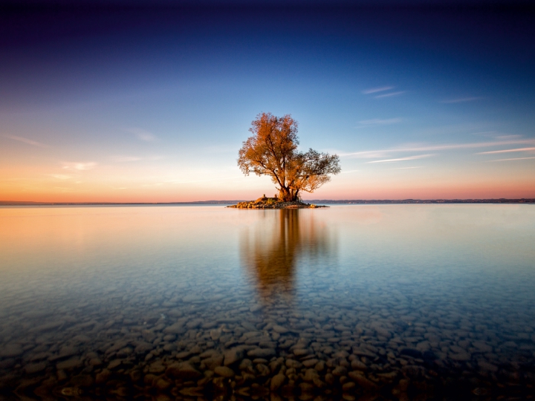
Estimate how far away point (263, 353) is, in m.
2.81
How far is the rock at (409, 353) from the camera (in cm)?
281.8
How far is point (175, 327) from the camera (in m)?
3.35
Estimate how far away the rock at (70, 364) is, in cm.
268.9
